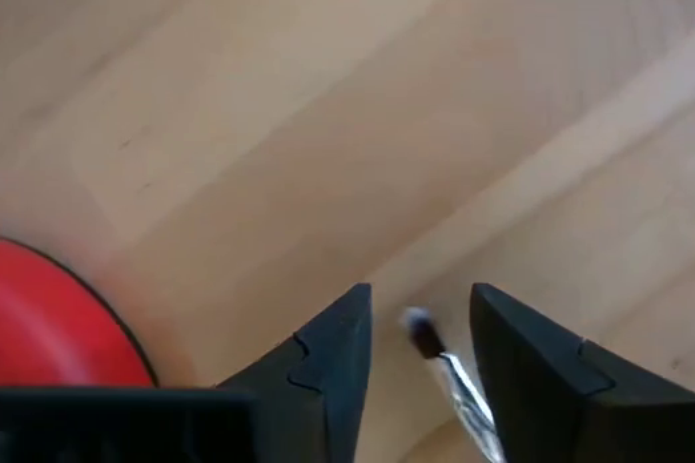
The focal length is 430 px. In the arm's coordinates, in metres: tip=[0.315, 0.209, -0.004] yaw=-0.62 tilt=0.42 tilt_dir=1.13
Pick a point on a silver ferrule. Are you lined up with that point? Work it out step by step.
Silver ferrule: at (442, 369)
Going straight down, the gripper lands at: (408, 302)
Offset right in the picture ≈ 0.009 m
Offset up in the picture ≈ -0.017 m
Picture right, in the arm's axes = (cos(yaw), sin(yaw)) = (cos(-0.62), sin(-0.62)) = (0.814, -0.581)
Picture up, in the arm's axes = (-sin(yaw), cos(yaw)) = (0.581, 0.814)
Move = offset right * picture right + offset up * picture up = 0.009 * (0.814, -0.581) + (-0.017) * (0.581, 0.814) = (-0.003, -0.019) m
Target = tip + move = (0.315, 0.209) + (-0.003, -0.019) = (0.312, 0.190) m
Length of the move = sqrt((-0.003)^2 + (-0.019)^2) = 0.019 m
Lined up (within 0.02 m)? 0.019 < 0.02, so yes
